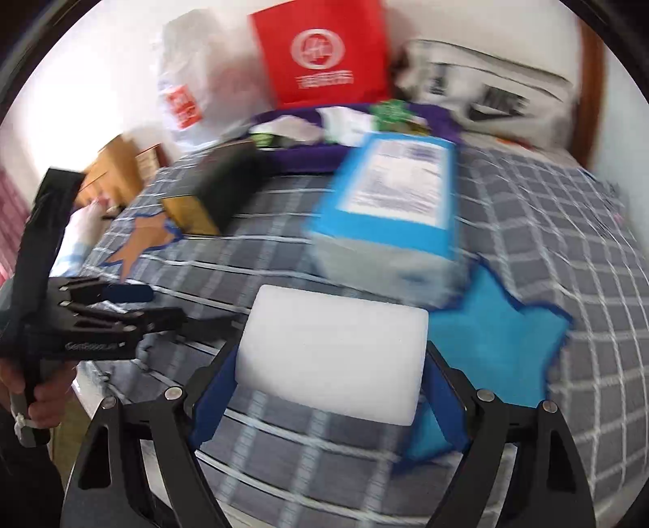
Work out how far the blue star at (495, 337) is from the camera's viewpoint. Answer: 13.5 centimetres.
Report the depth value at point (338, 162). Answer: 26.7 centimetres.
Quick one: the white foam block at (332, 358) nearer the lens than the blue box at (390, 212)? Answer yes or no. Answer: Yes.
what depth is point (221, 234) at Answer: 25.3 centimetres.
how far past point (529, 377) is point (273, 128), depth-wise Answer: 22.6 centimetres.
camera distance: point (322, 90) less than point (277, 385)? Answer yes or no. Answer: No.
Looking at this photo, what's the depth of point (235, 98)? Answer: 37.3 centimetres.
